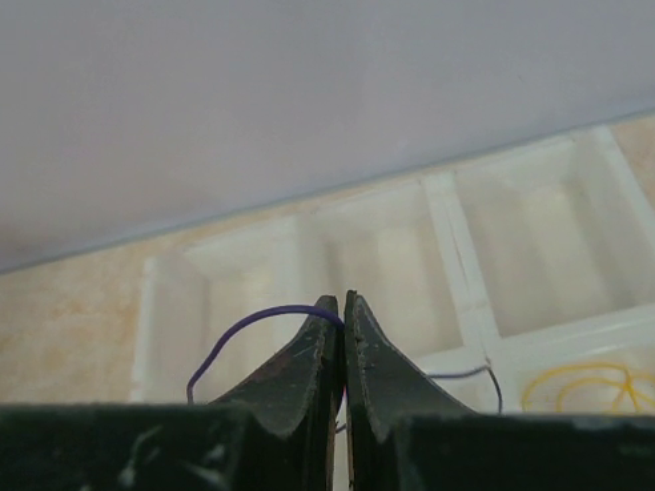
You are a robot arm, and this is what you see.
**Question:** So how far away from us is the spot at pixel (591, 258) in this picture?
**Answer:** Roughly 38.1 centimeters

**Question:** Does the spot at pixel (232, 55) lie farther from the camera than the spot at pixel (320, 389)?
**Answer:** Yes

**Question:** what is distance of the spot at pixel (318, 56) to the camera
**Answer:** Roughly 39.1 centimeters

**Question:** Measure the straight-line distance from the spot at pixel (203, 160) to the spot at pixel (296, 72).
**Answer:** Roughly 13.2 centimeters

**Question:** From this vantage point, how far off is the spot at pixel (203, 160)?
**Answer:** Roughly 48.2 centimeters

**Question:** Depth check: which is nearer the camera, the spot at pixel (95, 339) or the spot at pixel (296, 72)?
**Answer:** The spot at pixel (296, 72)

